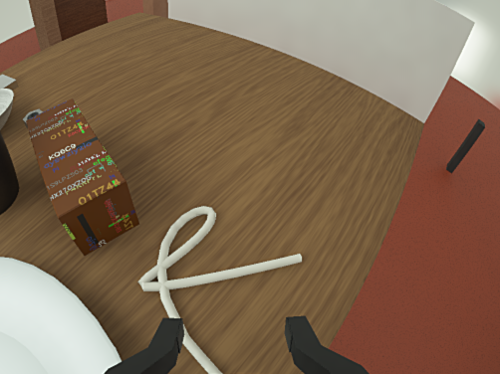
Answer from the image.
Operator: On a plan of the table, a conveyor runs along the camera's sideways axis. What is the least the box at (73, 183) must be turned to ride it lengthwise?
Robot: 49°
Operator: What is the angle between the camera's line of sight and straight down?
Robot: 42°
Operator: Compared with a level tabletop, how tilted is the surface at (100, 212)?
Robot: 90°
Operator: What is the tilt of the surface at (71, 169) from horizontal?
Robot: 0°
